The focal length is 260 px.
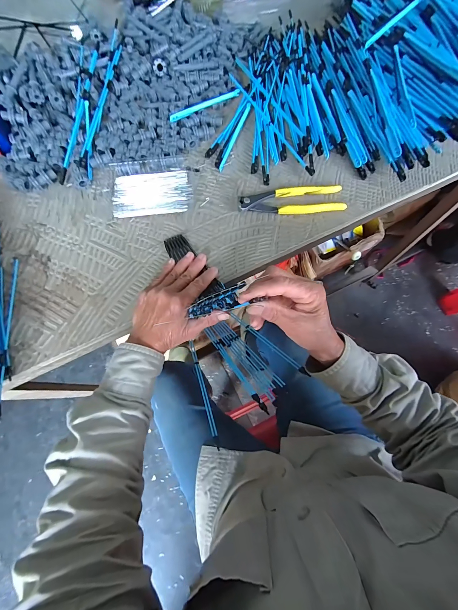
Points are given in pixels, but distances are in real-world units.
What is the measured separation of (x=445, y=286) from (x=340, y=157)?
1.02m

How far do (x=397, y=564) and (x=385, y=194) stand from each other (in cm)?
45.7

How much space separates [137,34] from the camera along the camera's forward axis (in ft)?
1.67

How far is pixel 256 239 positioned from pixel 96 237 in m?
0.25

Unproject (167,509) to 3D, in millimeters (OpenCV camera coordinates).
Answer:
(-218, 723, 934)

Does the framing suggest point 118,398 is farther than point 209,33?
No

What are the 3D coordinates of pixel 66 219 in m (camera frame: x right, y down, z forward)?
(-0.258, -0.136, 0.420)

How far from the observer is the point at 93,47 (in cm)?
48.1

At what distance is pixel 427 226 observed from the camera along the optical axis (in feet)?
2.65

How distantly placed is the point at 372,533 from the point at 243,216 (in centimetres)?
39.3

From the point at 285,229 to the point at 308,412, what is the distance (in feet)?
1.06

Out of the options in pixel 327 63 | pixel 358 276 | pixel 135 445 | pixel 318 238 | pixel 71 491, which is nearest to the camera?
pixel 71 491

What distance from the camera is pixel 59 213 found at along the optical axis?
16.66 inches

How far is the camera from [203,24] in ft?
1.80

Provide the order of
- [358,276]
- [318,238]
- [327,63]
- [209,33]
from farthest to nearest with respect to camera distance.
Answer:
[358,276] → [209,33] → [327,63] → [318,238]

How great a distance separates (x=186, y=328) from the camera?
0.34 m

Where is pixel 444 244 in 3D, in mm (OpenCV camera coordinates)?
(803, -225, 988)

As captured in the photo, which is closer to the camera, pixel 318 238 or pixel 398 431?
pixel 398 431

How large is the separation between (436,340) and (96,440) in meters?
1.28

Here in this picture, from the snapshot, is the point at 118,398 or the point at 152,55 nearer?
the point at 118,398

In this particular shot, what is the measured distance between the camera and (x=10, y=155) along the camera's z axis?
0.44 m

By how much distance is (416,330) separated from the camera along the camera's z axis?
111.1cm

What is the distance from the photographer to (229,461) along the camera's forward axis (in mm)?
468
